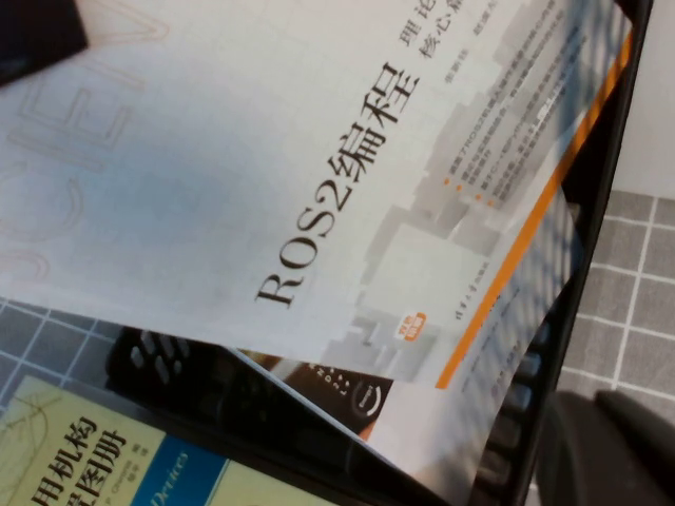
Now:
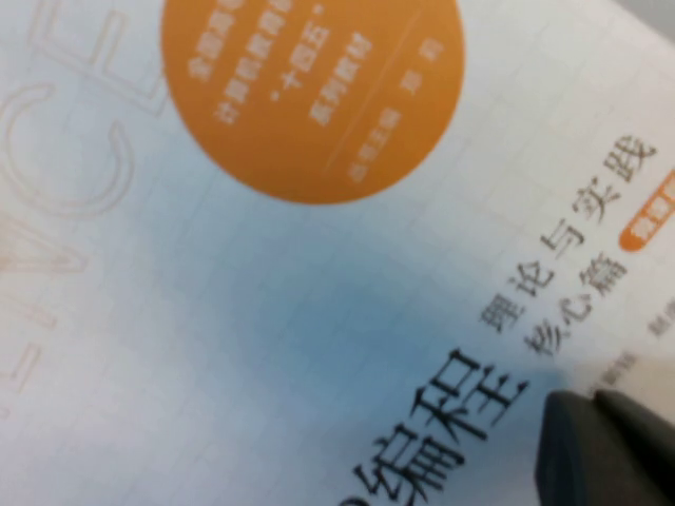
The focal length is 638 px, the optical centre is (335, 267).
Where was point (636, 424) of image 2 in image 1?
on the gripper
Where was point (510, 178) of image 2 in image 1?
out of view
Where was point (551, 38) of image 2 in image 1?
out of view
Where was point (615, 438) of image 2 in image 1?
on the gripper
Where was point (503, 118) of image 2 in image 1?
out of view
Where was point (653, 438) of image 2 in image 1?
on the gripper
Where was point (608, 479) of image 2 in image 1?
on the gripper
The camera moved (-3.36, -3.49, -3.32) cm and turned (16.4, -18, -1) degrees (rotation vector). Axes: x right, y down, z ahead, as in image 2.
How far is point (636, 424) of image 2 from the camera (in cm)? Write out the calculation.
Same point in image 1: it moves with the camera, so can't triangulate
Depth ~ 10.0 cm
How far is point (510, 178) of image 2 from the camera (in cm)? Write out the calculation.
Same point in image 1: out of view, so can't triangulate
Depth ~ 11.9 cm
